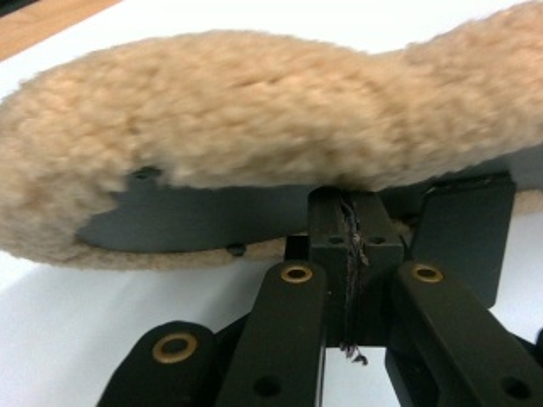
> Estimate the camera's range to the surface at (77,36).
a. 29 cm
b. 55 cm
a
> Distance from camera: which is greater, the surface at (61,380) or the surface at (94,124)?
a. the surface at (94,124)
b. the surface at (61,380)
b
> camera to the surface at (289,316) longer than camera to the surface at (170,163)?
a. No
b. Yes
a
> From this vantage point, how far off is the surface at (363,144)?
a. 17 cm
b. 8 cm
b
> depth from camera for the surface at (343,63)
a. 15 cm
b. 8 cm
b
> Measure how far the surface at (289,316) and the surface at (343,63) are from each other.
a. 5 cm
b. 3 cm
a
